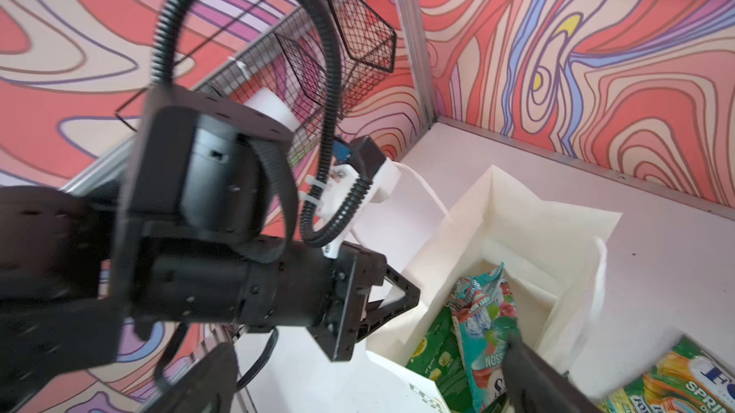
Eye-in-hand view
As viewed by the camera, the gripper fingers sit, relative to the green packet at pixel [434, 364], on the left.
Seen from the camera, the offset of the green packet at pixel [434, 364] from the teal-white packet at pixel [485, 338] is 5.2 cm left, 4.6 cm down and 3.1 cm forward.
